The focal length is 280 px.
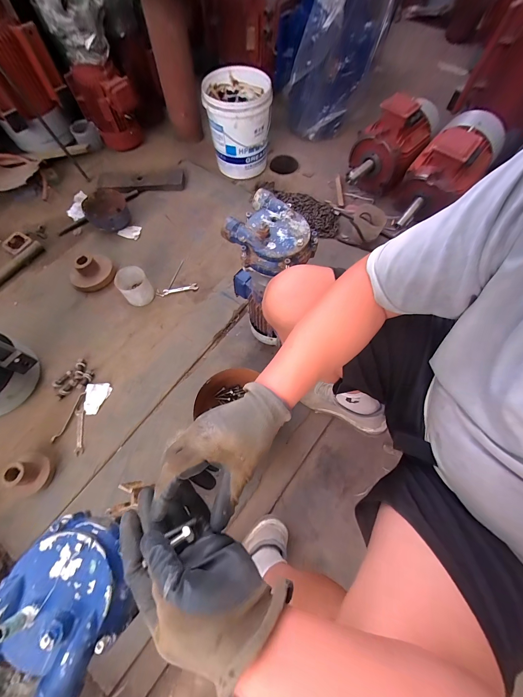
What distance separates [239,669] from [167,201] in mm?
1576

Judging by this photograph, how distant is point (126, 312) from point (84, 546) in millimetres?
849

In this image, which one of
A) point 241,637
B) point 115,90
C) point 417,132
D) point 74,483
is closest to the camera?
point 241,637

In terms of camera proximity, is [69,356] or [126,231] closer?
[69,356]

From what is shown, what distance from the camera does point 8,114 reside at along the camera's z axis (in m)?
1.330

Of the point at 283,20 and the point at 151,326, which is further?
the point at 283,20

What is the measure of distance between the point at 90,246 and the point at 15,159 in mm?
807

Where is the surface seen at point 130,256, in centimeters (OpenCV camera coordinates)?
(-55.5, -39.2, 117.2)

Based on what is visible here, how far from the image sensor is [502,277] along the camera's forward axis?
0.239 meters

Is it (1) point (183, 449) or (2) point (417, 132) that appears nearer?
(1) point (183, 449)

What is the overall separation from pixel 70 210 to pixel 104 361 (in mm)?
838

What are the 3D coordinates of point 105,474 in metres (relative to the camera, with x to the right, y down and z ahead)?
(-0.466, 0.378, 0.824)

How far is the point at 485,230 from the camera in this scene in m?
0.236

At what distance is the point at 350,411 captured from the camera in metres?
0.788

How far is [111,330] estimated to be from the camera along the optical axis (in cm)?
104.5

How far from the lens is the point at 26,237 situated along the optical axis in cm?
122.4

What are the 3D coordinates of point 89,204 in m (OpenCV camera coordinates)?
(-0.805, -0.672, 1.287)

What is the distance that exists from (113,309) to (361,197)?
1.306 meters

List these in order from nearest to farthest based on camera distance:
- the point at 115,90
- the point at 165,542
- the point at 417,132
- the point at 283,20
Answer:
the point at 165,542 → the point at 417,132 → the point at 115,90 → the point at 283,20

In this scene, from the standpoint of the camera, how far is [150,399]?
934mm

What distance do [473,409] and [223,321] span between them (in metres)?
0.846

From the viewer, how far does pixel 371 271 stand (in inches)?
14.12

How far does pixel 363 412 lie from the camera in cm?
76.9
